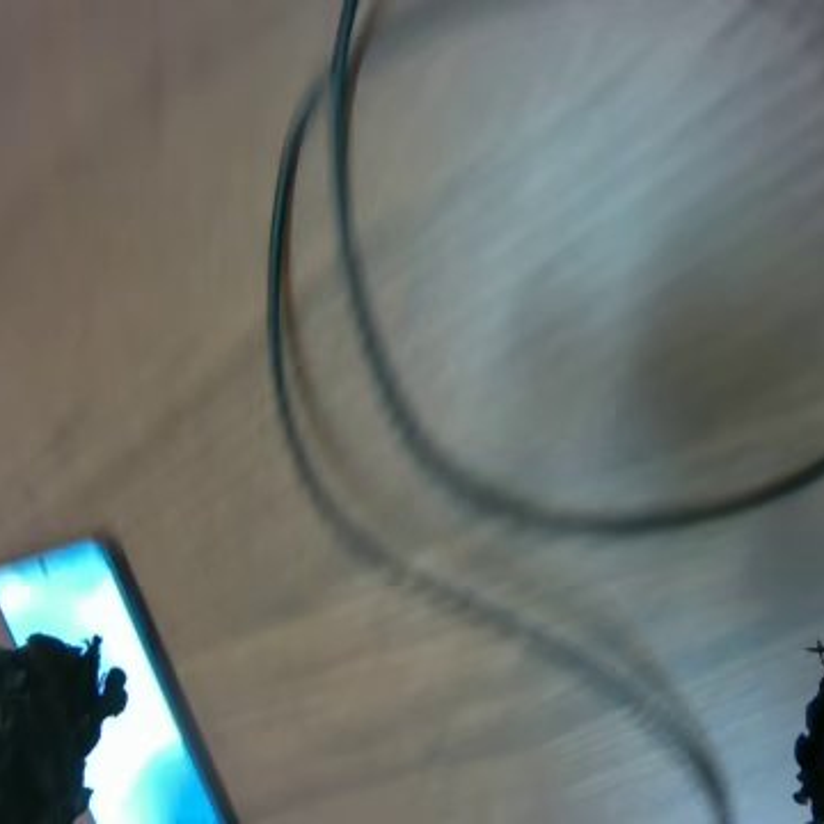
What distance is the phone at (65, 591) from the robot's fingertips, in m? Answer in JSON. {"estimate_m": 0.303}
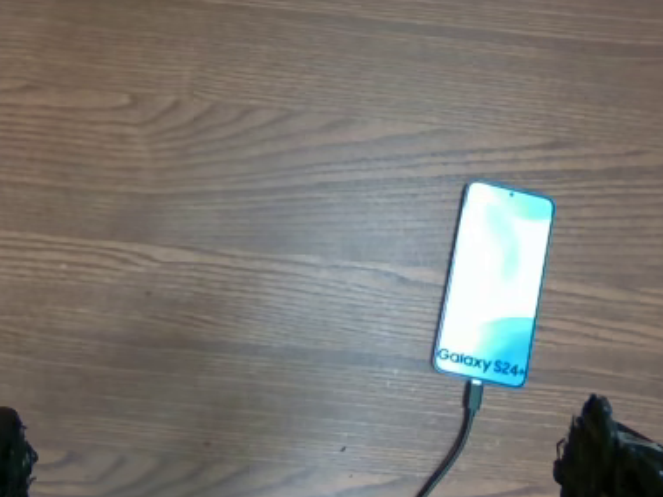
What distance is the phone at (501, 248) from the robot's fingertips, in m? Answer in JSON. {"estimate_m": 0.396}
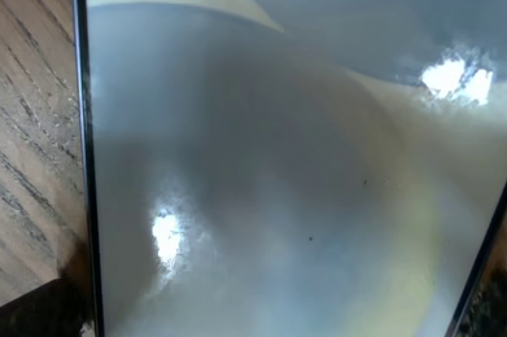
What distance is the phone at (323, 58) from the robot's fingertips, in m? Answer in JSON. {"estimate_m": 0.056}
